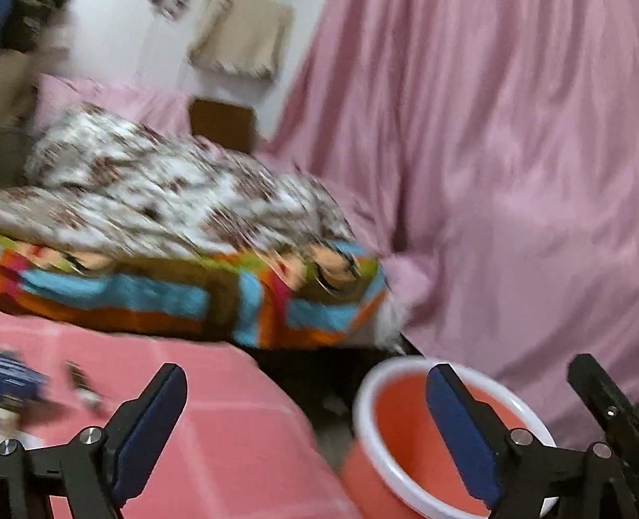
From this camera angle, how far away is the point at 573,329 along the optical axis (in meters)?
0.429

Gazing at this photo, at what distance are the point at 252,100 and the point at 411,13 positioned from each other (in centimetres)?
167.5

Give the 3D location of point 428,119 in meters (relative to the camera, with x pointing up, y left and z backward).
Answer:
(0.521, -0.407, -1.087)

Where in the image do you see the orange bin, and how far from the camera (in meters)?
[413, 505], 0.209 meters

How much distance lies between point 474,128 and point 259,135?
2049 mm

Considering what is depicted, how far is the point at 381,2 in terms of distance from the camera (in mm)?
1125

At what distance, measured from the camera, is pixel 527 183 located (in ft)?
1.884

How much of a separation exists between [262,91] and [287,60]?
36.4 centimetres

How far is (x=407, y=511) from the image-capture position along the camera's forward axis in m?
0.232

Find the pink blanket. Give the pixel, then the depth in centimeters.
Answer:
[221, 478], 17.0 centimeters

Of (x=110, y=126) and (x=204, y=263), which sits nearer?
(x=204, y=263)

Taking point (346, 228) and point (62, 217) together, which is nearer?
point (62, 217)

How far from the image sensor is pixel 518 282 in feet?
1.741

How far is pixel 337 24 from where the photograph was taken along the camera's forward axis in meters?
1.381

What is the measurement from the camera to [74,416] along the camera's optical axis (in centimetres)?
16.1

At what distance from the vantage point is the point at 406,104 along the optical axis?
119.2 centimetres

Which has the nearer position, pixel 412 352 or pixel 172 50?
pixel 412 352

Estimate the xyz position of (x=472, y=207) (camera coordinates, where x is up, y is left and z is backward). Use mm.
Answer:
(117, -333, -654)

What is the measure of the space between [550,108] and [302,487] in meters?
0.872
